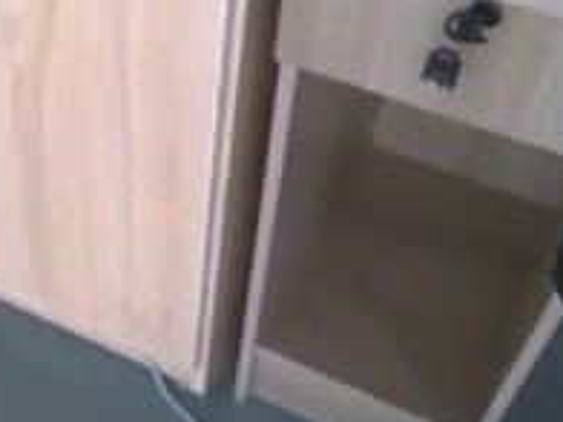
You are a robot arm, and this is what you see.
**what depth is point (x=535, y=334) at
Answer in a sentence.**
The z-distance from the camera to point (x=535, y=334) is 38 inches.

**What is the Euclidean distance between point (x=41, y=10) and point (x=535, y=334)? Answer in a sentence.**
The distance of point (x=41, y=10) from point (x=535, y=334) is about 22 inches.

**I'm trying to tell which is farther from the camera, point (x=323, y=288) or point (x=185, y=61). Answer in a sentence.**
Comparing point (x=185, y=61) and point (x=323, y=288), the more distant object is point (x=323, y=288).

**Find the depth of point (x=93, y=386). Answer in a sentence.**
The estimated depth of point (x=93, y=386) from the camera is 48 inches.

